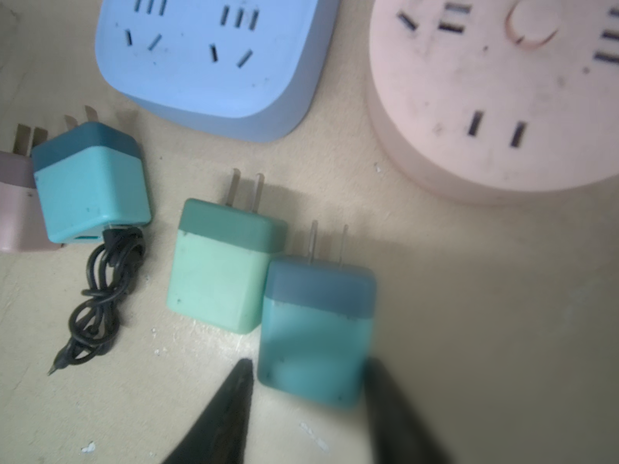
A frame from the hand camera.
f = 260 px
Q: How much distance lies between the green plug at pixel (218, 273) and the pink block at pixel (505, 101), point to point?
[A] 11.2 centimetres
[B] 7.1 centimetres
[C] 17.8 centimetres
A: A
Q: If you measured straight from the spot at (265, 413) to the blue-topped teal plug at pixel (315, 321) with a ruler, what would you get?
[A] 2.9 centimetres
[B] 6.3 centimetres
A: B
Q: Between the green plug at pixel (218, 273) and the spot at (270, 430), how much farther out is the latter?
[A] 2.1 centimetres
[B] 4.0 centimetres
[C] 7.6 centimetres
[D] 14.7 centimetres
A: A
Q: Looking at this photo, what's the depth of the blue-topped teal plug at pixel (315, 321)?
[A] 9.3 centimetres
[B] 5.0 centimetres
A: A
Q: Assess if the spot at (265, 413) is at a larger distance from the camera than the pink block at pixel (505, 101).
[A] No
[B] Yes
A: B
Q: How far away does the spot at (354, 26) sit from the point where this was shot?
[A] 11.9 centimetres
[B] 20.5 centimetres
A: A
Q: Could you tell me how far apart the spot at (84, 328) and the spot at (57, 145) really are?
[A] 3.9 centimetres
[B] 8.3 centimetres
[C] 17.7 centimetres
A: B
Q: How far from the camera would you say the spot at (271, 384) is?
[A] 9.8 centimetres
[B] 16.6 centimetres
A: A
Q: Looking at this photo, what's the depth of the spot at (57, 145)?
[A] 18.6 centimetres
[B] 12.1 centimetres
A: B
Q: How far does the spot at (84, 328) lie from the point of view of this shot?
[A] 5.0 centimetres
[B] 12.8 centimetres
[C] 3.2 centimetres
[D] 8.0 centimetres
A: B
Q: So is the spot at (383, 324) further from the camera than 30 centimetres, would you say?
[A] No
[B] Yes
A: A
